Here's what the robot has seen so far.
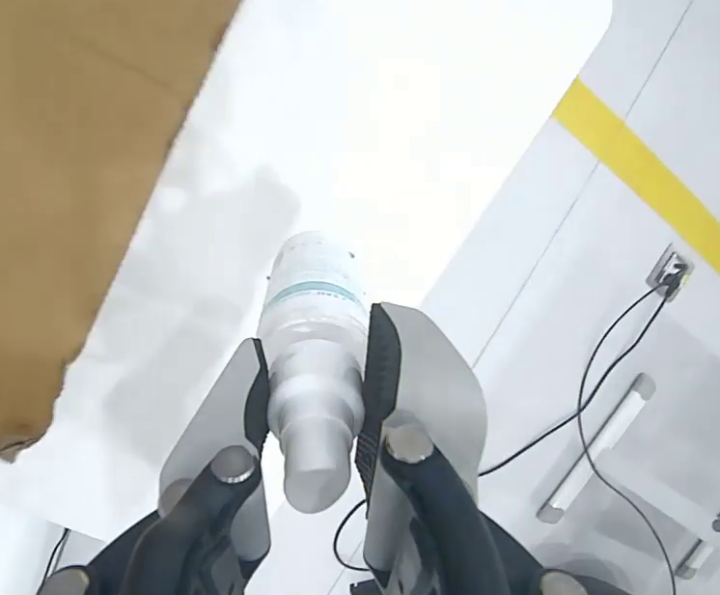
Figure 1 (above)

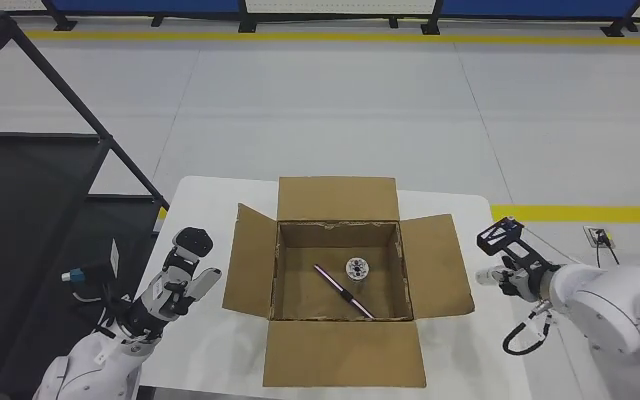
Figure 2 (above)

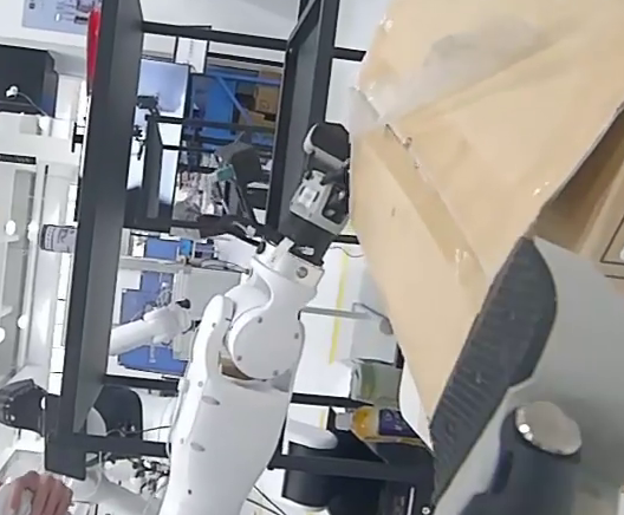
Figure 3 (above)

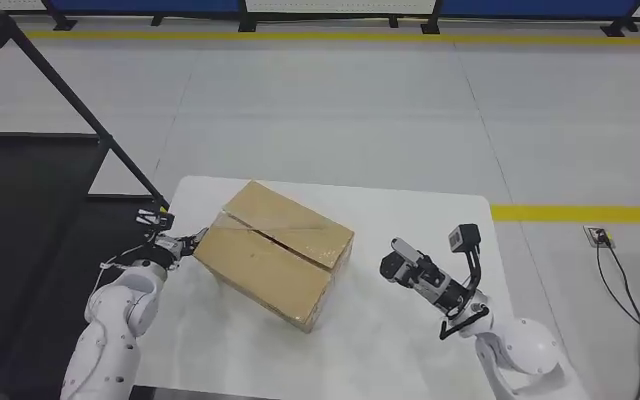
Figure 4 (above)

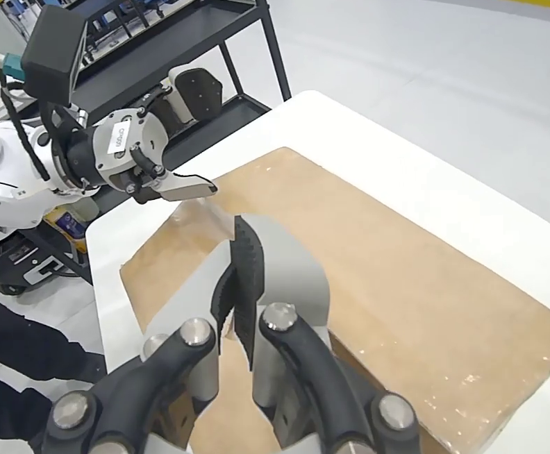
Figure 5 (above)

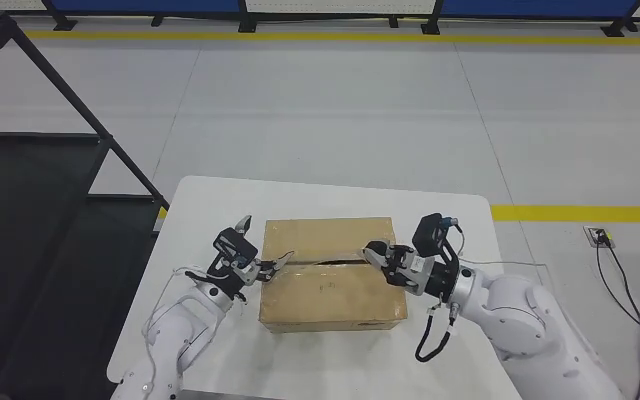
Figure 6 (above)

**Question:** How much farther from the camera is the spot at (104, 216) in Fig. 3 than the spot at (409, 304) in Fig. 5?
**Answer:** 686 mm

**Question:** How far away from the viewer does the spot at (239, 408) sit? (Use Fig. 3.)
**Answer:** around 573 mm

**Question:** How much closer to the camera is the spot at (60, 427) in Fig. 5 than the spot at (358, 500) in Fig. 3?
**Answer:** 1400 mm

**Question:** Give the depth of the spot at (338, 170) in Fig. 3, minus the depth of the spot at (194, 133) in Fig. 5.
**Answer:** -589 mm

